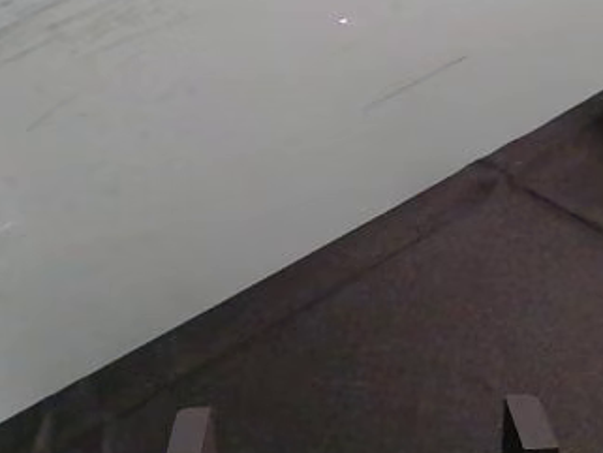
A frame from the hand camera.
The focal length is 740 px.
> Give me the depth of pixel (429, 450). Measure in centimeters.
about 30.2 centimeters
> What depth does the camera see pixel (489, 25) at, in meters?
about 0.726 meters
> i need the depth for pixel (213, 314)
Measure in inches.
about 17.4 inches
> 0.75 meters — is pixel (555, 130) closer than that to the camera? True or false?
true
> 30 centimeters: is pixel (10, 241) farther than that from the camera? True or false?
true
